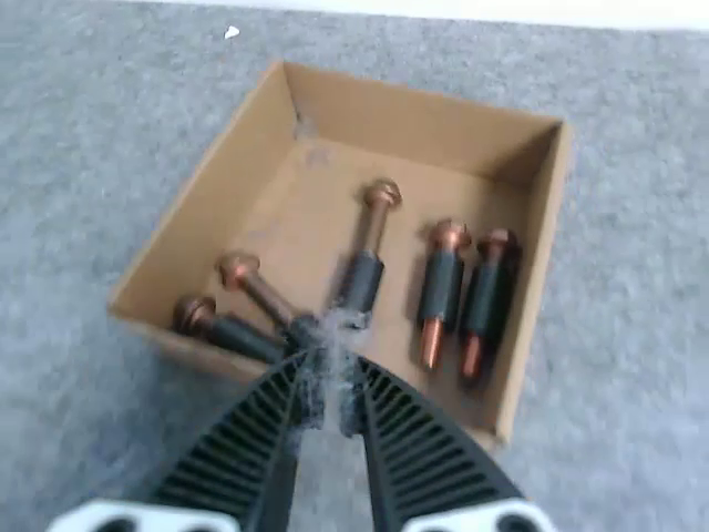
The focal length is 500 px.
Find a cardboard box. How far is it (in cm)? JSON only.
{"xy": [274, 187], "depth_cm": 27.8}
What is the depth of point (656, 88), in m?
0.31
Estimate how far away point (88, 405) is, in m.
0.22
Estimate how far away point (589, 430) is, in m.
0.21
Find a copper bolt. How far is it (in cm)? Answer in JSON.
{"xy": [382, 194], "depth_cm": 26.3}
